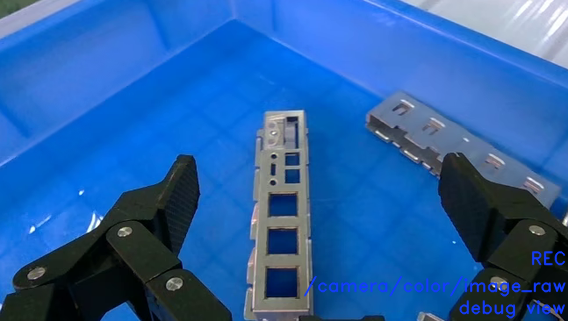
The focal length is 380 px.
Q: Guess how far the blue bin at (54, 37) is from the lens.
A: 24.1 centimeters
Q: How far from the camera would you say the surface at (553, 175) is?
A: 21.6 centimeters
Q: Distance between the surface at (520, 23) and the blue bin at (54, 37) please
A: 37.6 centimeters
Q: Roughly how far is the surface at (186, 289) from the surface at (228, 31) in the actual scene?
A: 29.2 centimeters
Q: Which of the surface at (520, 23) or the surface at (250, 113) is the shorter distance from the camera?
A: The surface at (250, 113)
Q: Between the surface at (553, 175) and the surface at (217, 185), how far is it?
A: 19.9 centimeters
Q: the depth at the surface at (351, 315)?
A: 19.1 centimeters
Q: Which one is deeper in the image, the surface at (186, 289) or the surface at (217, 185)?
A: The surface at (217, 185)
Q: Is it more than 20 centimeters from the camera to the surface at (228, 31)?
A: Yes
